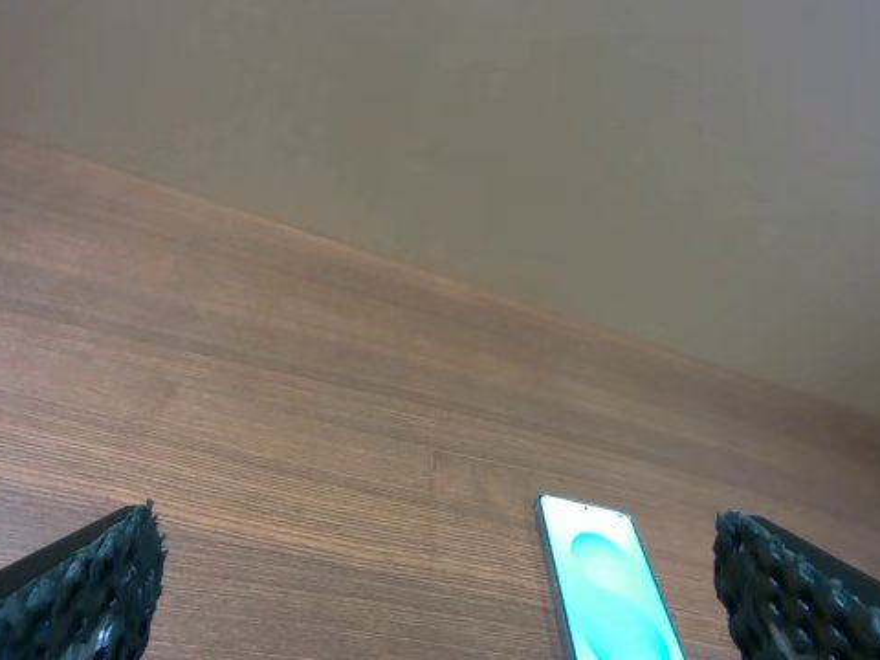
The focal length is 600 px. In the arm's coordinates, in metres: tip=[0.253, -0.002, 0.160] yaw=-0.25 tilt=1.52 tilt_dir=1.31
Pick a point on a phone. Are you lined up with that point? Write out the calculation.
Phone: at (618, 624)
Where the gripper would land if lowered vertically: below the image
Gap right in the image ~ 0.163 m
Gap up in the image ~ 0.137 m
Image right, in the arm's axes = (cos(yaw), sin(yaw)) = (cos(-0.25), sin(-0.25)) = (0.969, -0.247)
Image up, in the arm's axes = (-sin(yaw), cos(yaw)) = (0.247, 0.969)
Move = gap right * image right + gap up * image up = 0.163 * (0.969, -0.247) + 0.137 * (0.247, 0.969) = (0.192, 0.092) m
Target = tip + move = (0.253, -0.002) + (0.192, 0.092) = (0.445, 0.090) m
Distance to move = sqrt(0.192**2 + 0.092**2) = 0.213 m
Lined up (within 0.02 m)? 0.213 >= 0.02, so no
